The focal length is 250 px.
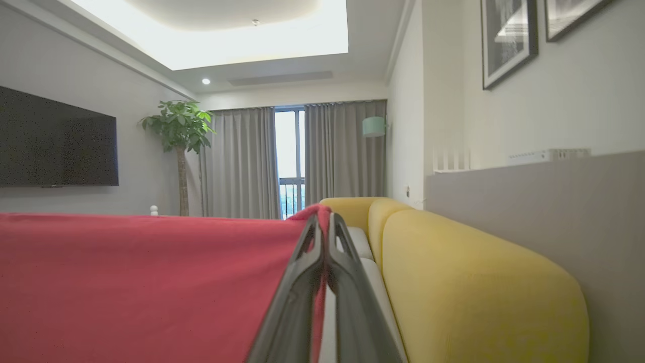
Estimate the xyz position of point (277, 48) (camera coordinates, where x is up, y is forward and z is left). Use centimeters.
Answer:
(178.0, 285.6, 52.1)

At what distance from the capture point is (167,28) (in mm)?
2571

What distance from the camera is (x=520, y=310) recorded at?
0.456 meters

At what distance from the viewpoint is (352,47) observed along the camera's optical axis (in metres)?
2.710

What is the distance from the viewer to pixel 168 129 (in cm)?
301.0

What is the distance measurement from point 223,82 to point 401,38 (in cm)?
247.2

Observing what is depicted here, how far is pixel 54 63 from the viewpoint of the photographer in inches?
77.53

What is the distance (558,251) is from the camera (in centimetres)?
57.0

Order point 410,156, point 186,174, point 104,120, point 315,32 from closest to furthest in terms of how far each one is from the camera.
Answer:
point 410,156, point 104,120, point 315,32, point 186,174

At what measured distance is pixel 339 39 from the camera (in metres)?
2.728

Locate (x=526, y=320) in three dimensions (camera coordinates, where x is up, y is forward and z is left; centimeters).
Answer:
(-22.6, 45.2, -38.5)

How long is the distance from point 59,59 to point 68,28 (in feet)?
1.019

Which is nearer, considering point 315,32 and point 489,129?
point 489,129

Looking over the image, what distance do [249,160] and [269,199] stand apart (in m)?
0.689

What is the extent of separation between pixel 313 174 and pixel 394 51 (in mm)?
1881

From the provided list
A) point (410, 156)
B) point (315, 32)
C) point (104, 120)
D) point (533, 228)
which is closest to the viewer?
point (533, 228)

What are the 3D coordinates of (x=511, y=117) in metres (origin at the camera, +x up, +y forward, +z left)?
(0.399, 1.150, -0.896)

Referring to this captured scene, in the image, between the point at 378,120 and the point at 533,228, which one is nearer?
the point at 533,228

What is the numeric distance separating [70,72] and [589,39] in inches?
136.83

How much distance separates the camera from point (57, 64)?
199.6cm

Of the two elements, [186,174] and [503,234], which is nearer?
[503,234]

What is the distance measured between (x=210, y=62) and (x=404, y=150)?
2542mm

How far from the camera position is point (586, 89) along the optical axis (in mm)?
754
